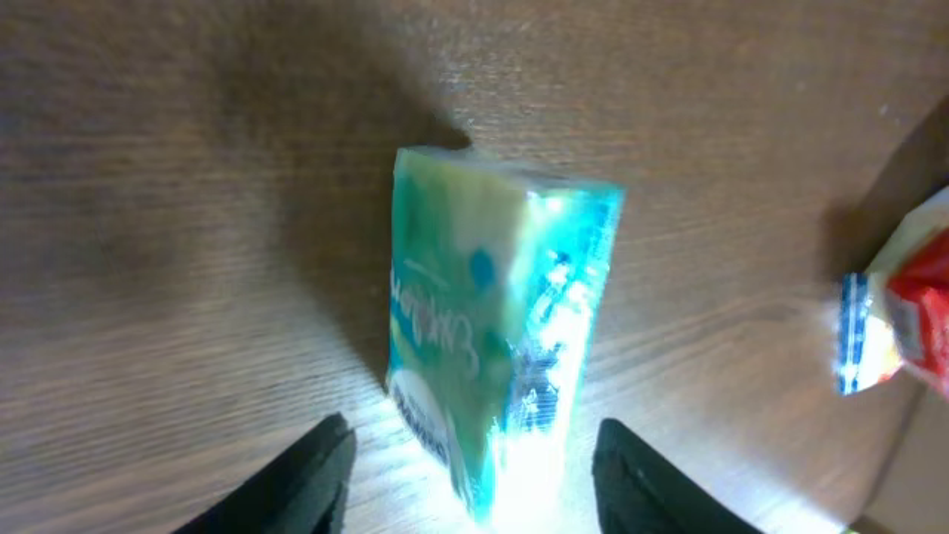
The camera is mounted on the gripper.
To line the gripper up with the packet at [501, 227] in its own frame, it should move 1 cm to the right and 4 cm up.
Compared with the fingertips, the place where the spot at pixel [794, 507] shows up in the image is lower.
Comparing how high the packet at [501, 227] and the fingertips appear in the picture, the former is higher.
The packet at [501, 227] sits 4 cm from the gripper's fingertips.
